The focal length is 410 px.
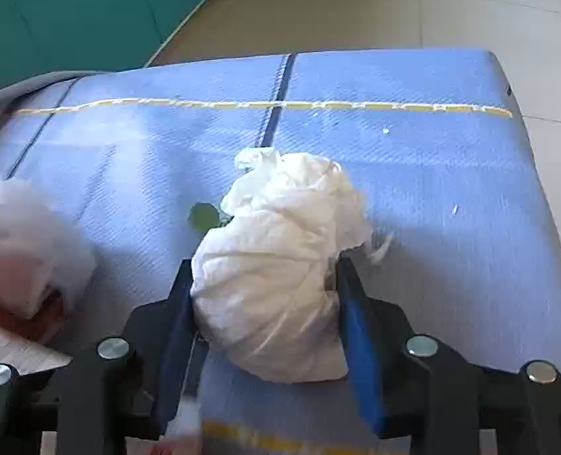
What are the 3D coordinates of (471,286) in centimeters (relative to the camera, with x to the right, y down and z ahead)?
(6.7, 2.2, 13.3)

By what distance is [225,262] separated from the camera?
0.102 metres

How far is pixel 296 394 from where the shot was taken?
12.3cm

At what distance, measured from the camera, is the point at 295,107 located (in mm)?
200

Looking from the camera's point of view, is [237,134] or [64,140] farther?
[64,140]

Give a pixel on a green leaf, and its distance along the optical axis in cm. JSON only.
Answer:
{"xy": [203, 215], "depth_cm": 16.9}

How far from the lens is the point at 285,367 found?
104 mm

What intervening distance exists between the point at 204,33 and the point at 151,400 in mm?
1149

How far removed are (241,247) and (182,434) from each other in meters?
0.054

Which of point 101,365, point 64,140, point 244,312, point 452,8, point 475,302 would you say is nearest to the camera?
point 101,365

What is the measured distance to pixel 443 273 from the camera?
137mm

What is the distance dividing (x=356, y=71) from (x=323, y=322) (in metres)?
0.154

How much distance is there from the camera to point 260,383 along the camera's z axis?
12.7cm

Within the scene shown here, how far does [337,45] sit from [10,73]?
761 millimetres

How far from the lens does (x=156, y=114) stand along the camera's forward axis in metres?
0.214

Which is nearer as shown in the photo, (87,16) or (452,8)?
(87,16)

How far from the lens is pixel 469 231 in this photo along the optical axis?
0.144m

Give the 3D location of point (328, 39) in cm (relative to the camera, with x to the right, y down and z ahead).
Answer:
(12.8, -48.3, 97.0)
